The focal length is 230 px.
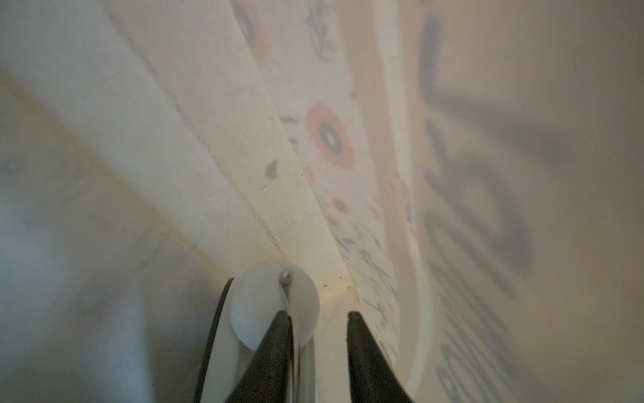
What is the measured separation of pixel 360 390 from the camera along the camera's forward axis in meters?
0.066

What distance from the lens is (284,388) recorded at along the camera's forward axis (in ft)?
0.271

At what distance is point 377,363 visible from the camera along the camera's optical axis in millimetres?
67

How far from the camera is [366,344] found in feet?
0.243

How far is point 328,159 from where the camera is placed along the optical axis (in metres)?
0.167

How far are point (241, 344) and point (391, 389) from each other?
0.256 feet

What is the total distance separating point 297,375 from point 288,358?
1.4 cm

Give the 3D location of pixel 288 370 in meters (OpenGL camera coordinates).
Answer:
(-0.012, -0.062, -0.086)

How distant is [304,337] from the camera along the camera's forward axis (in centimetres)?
10.7

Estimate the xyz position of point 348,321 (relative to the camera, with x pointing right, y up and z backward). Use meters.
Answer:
(0.012, -0.047, -0.091)

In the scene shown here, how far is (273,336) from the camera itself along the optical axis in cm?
7.8

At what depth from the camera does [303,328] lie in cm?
10.9

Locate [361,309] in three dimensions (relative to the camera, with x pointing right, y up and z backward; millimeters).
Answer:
(44, -109, -236)

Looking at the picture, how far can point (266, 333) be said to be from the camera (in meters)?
0.080
